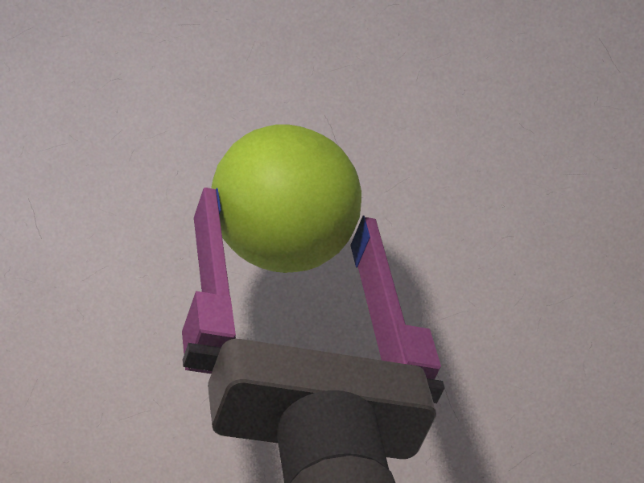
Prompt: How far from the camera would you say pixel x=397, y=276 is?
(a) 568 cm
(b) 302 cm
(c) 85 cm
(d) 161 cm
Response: c

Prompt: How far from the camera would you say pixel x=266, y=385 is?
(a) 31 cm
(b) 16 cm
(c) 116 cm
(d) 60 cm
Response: d

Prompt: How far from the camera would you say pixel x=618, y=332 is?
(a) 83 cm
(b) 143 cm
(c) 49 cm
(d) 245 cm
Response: a

